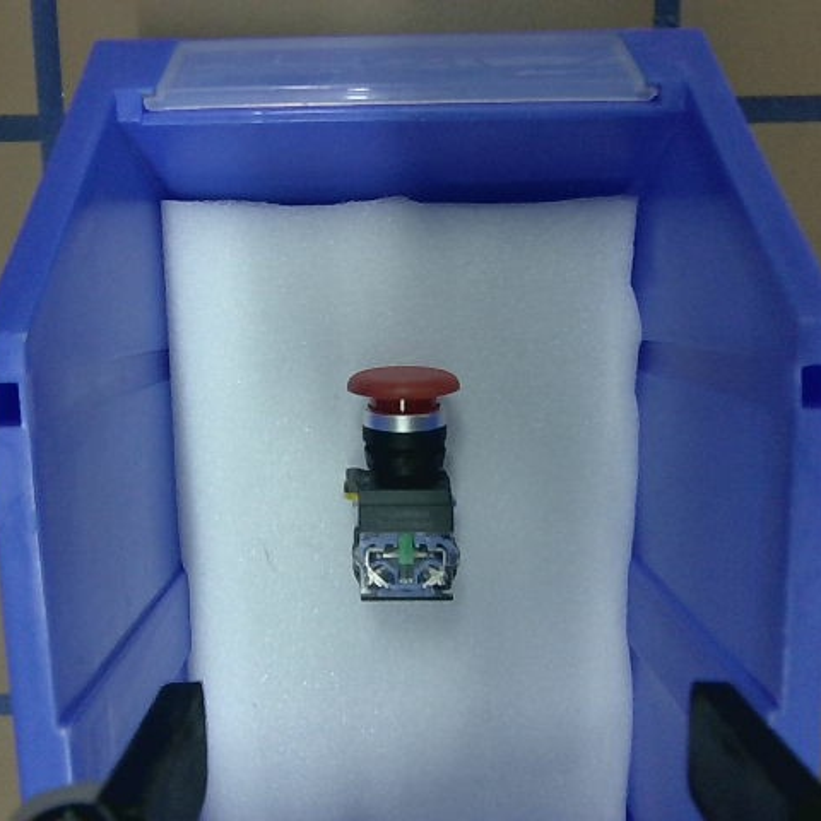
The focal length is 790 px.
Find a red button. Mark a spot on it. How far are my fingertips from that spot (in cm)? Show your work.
Where the fingertips would meet: at (454, 698), depth: about 16.0 cm
Red button: at (397, 389), depth: about 26.0 cm
Ahead = object depth - fingertip depth = 26.0 - 16.0 = 10.0 cm
Right of the fingertips: about -1.1 cm
Down from the fingertips: about -6.6 cm
Straight-line distance = sqrt(ahead^2 + right^2 + down^2) = sqrt(10.0^2 + (-1.1)^2 + (-6.6)^2) = 12.0 cm
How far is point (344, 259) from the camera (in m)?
0.288
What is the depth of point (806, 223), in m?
0.317
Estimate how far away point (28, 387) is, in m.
0.187
